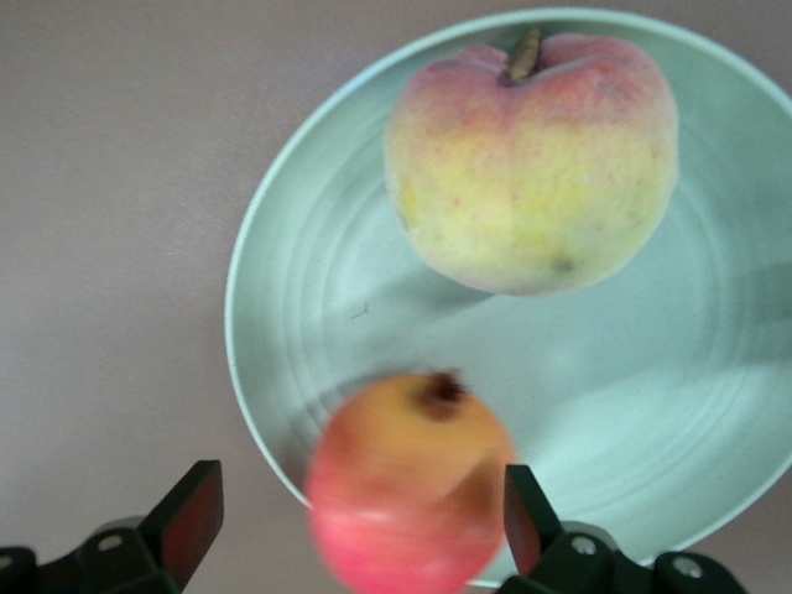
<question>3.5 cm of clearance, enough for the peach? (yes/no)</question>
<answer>no</answer>
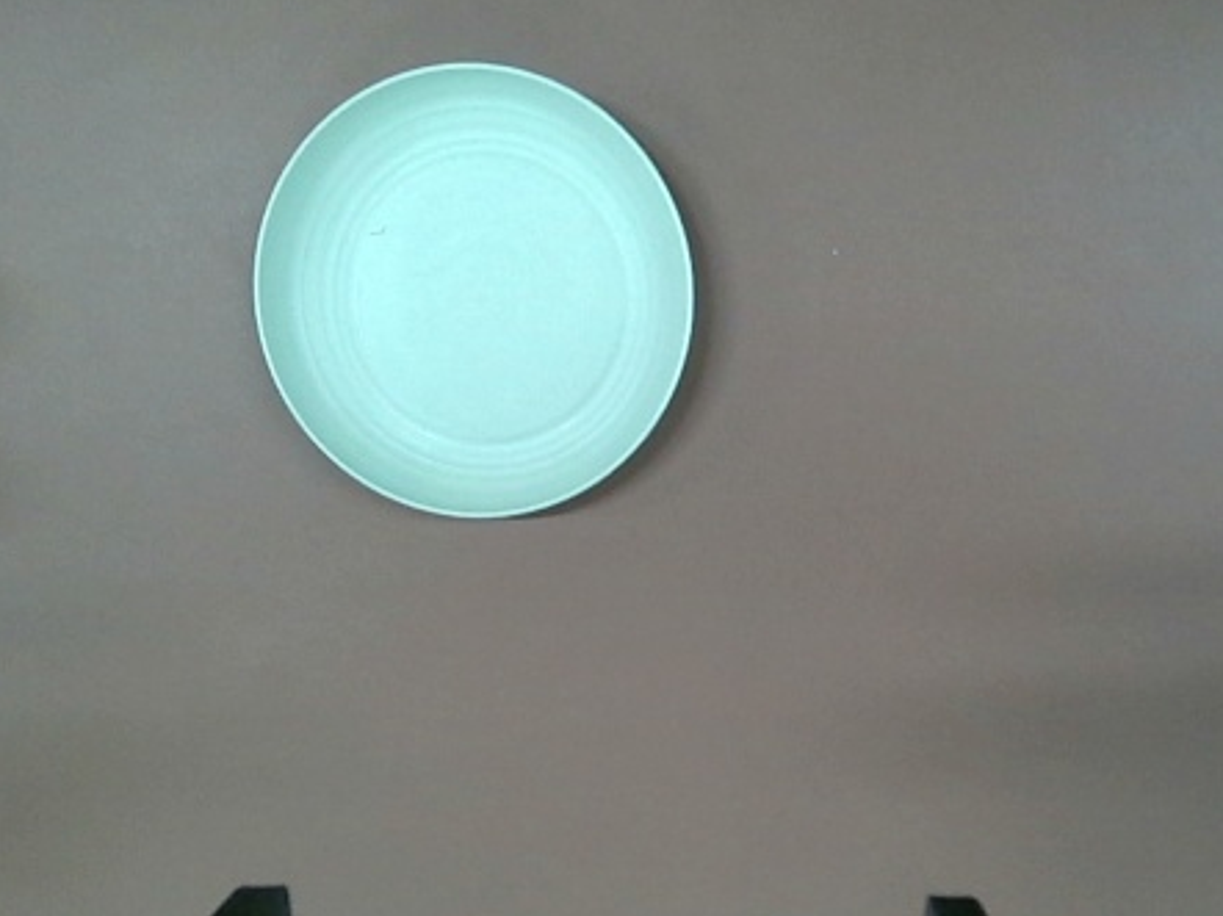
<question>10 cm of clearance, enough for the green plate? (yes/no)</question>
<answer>no</answer>
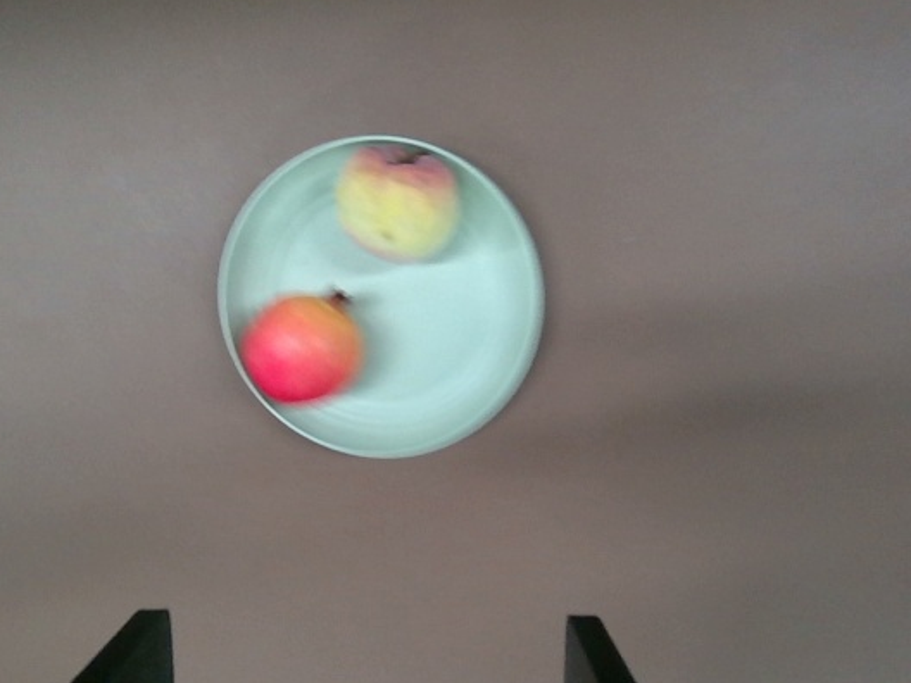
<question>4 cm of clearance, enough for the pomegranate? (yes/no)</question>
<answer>no</answer>
